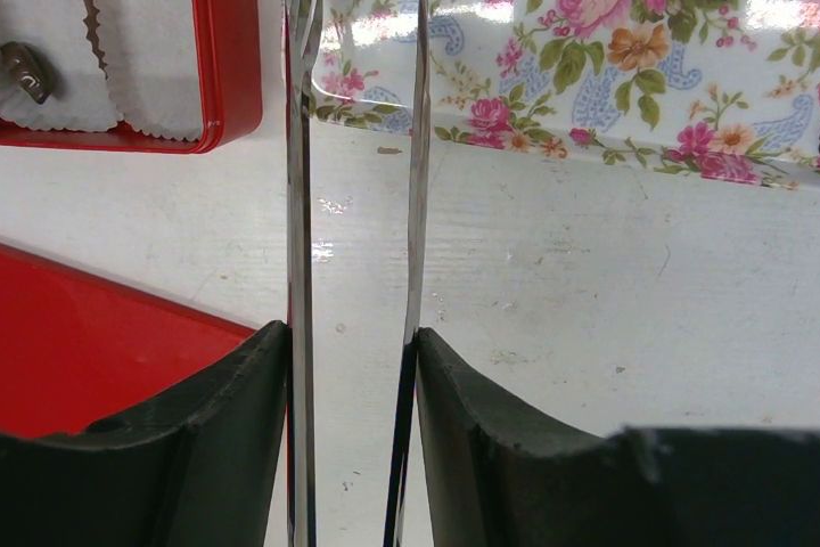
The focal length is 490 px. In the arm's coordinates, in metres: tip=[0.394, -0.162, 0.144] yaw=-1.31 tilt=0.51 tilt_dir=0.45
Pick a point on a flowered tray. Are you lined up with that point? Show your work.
Flowered tray: at (667, 86)
Going straight down, the gripper lands at: (386, 221)
Offset right in the image ~ 0.128 m
Offset up in the image ~ 0.070 m
Image right, in the arm's axes = (cos(yaw), sin(yaw)) = (cos(-1.31), sin(-1.31)) = (0.258, -0.966)
Image up, in the arm's axes = (-sin(yaw), cos(yaw)) = (0.966, 0.258)
Move = offset right * image right + offset up * image up = 0.128 * (0.258, -0.966) + 0.070 * (0.966, 0.258) = (0.101, -0.106) m
Goal = tip + move = (0.394, -0.162) + (0.101, -0.106) = (0.495, -0.268) m
Length of the move = sqrt(0.101**2 + (-0.106)**2) = 0.146 m
Lined up (within 0.02 m)? 0.146 >= 0.02, so no
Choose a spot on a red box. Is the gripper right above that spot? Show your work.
Red box: at (224, 125)
Going straight down, the gripper lands at: (386, 221)
Offset right in the image ~ -0.064 m
Offset up in the image ~ 0.053 m
Image right, in the arm's axes = (cos(yaw), sin(yaw)) = (cos(-1.31), sin(-1.31)) = (0.258, -0.966)
Image up, in the arm's axes = (-sin(yaw), cos(yaw)) = (0.966, 0.258)
Move = offset right * image right + offset up * image up = -0.064 * (0.258, -0.966) + 0.053 * (0.966, 0.258) = (0.035, 0.075) m
Goal = tip + move = (0.394, -0.162) + (0.035, 0.075) = (0.429, -0.087) m
Length of the move = sqrt(0.035**2 + 0.075**2) = 0.083 m
Lined up (within 0.02 m)? 0.083 >= 0.02, so no
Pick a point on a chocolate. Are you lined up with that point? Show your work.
Chocolate: at (24, 63)
Going straight down, the gripper lands at: (386, 221)
Offset right in the image ~ -0.179 m
Offset up in the image ~ 0.080 m
Image right, in the arm's axes = (cos(yaw), sin(yaw)) = (cos(-1.31), sin(-1.31)) = (0.258, -0.966)
Image up, in the arm's axes = (-sin(yaw), cos(yaw)) = (0.966, 0.258)
Move = offset right * image right + offset up * image up = -0.179 * (0.258, -0.966) + 0.080 * (0.966, 0.258) = (0.031, 0.194) m
Goal = tip + move = (0.394, -0.162) + (0.031, 0.194) = (0.425, 0.032) m
Length of the move = sqrt(0.031**2 + 0.194**2) = 0.196 m
Lined up (within 0.02 m)? 0.196 >= 0.02, so no
